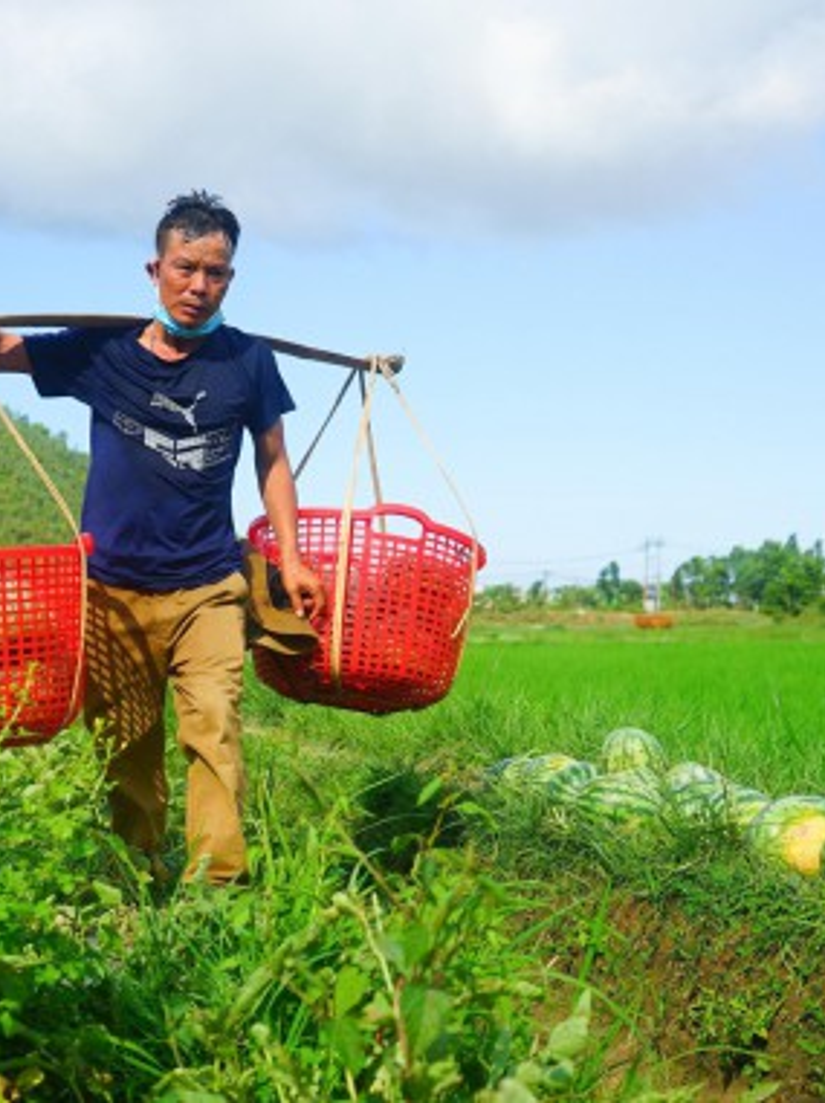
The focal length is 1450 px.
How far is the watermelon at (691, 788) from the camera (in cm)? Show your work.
Edges: (662, 782), (727, 782)
Physical size ≈ 19.2 cm
Size in pixels = 727 − 662 = 65 px
Depth = focal length × physical size ÷ size in pixels = 1450 × 19.2 ÷ 65 = 428.3 cm
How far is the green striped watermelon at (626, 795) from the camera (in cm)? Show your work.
Edges: (579, 799), (663, 799)
Physical size ≈ 25.5 cm
Size in pixels = 663 − 579 = 84 px
Depth = focal length × physical size ÷ size in pixels = 1450 × 25.5 ÷ 84 = 440.2 cm
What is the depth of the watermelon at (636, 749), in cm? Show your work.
Edges: (599, 752), (664, 752)
Physical size ≈ 23.7 cm
Size in pixels = 664 − 599 = 65 px
Depth = focal length × physical size ÷ size in pixels = 1450 × 23.7 ÷ 65 = 528.7 cm
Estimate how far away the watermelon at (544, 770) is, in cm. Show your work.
Edges: (497, 771), (581, 764)
Physical size ≈ 29.3 cm
Size in pixels = √((581 − 497)² + (771 − 764)²) = 84 px
Depth = focal length × physical size ÷ size in pixels = 1450 × 29.3 ÷ 84 = 505.8 cm
